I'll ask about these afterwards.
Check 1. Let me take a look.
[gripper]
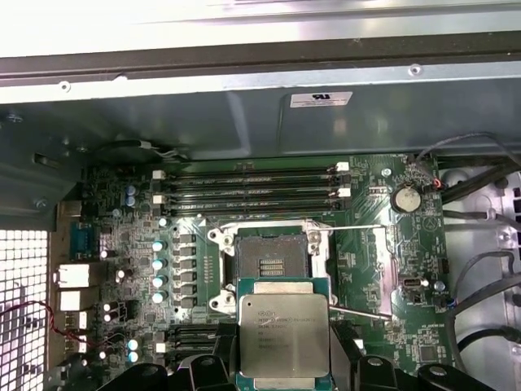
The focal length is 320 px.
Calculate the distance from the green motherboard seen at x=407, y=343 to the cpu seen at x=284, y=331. About 16.1 cm
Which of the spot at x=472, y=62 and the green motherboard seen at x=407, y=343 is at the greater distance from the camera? The green motherboard seen at x=407, y=343
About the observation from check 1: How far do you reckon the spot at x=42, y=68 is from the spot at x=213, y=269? About 18.2 cm
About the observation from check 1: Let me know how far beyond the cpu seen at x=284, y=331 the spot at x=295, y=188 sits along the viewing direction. About 12.3 cm
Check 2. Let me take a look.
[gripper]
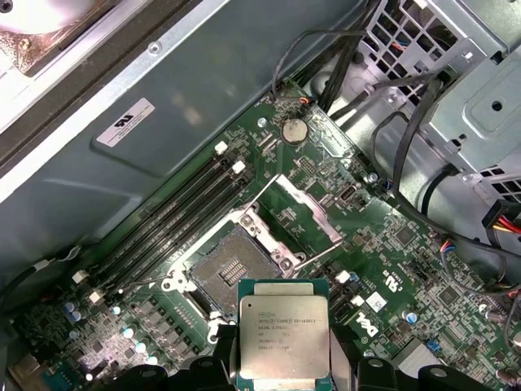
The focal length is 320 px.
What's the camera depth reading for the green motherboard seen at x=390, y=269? About 25.8 cm
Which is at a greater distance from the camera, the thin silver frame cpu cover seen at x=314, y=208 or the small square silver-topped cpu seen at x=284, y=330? The thin silver frame cpu cover
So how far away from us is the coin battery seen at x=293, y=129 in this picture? About 26.1 cm
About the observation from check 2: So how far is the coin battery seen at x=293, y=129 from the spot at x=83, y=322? About 23.1 cm
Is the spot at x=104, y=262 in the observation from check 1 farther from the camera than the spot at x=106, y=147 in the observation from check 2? Yep
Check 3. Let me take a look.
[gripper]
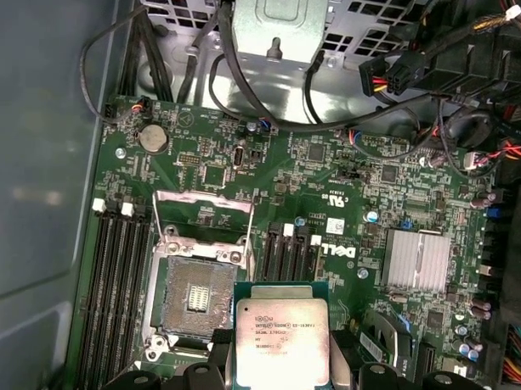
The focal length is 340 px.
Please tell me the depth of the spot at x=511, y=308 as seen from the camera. About 22.3 cm
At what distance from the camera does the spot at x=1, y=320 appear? About 17.4 cm
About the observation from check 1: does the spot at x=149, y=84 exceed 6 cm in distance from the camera Yep
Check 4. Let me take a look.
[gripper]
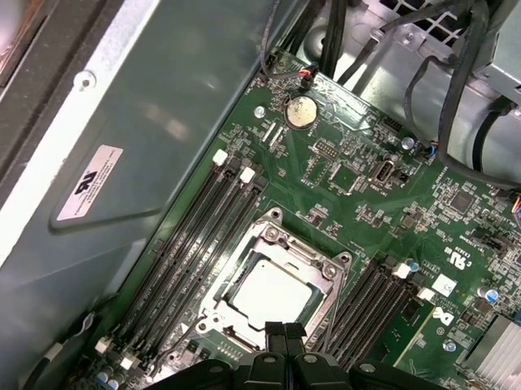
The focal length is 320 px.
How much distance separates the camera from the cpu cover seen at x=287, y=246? About 21.5 cm
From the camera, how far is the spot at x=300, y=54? About 23.0 cm
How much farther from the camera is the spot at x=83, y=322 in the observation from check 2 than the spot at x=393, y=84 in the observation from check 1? 13.2 cm
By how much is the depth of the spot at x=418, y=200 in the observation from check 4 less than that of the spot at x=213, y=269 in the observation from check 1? 5.0 cm
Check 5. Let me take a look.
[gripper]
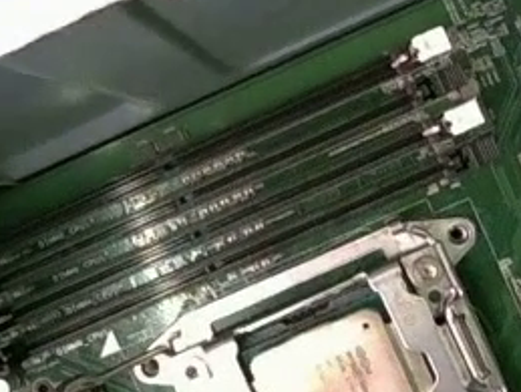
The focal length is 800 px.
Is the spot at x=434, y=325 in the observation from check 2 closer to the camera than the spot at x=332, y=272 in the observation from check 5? Nope
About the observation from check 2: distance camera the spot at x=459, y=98 About 18.2 cm
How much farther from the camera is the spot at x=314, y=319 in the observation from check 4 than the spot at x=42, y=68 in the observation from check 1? 9.2 cm
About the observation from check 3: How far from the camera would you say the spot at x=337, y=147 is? About 25.9 cm
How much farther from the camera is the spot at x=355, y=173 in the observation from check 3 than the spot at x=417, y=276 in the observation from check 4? 5.2 cm
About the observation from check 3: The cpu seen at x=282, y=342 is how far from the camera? About 14.9 cm
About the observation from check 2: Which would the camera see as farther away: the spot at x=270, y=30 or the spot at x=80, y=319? The spot at x=80, y=319
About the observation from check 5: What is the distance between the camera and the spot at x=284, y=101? About 22.0 cm
